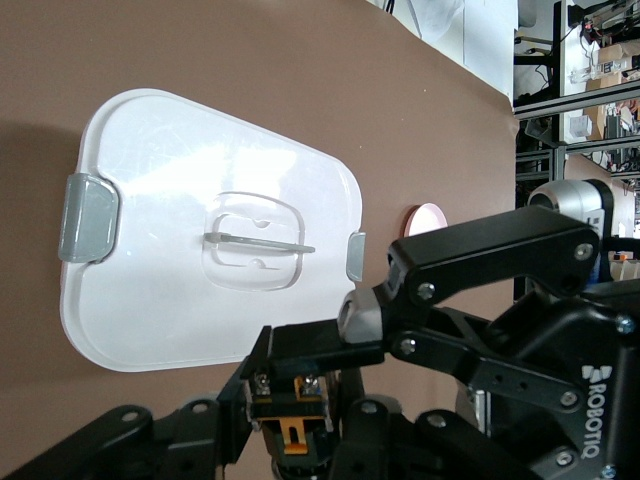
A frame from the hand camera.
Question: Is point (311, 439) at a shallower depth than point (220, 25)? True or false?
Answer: True.

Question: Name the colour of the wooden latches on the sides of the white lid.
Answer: They're grey, but look like plastic, not wood.

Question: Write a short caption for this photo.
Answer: Robotiq gripper above a white-lidded container

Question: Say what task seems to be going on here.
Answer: Possibly a robot handling a lidded container

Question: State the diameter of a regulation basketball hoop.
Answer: 18 inches (about 46 cm)

